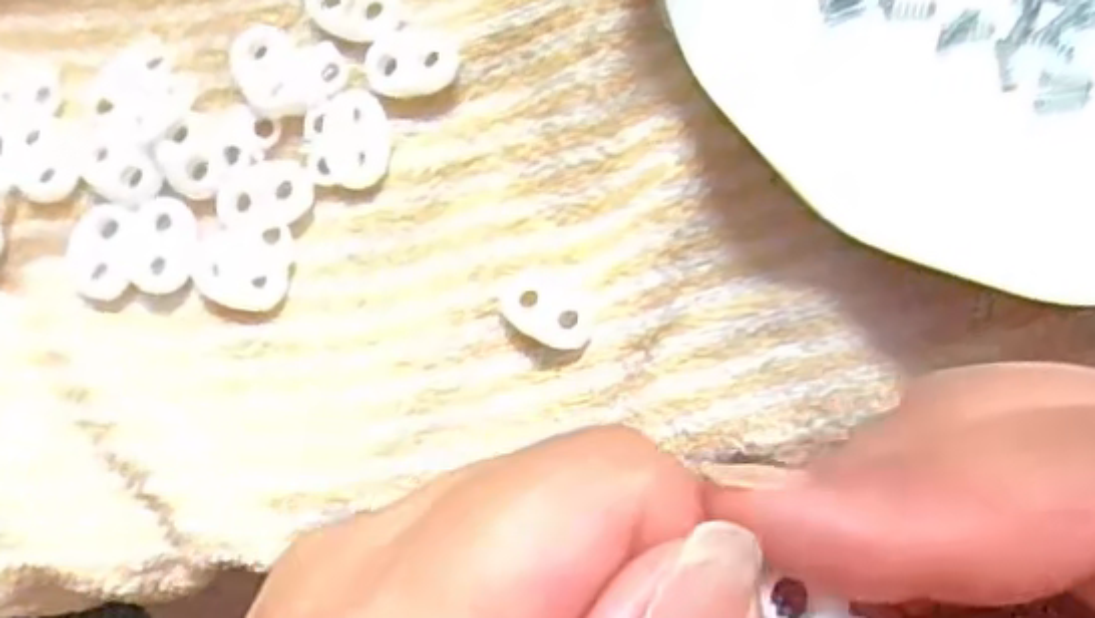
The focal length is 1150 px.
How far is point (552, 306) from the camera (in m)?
0.256
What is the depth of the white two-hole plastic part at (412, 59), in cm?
26.4
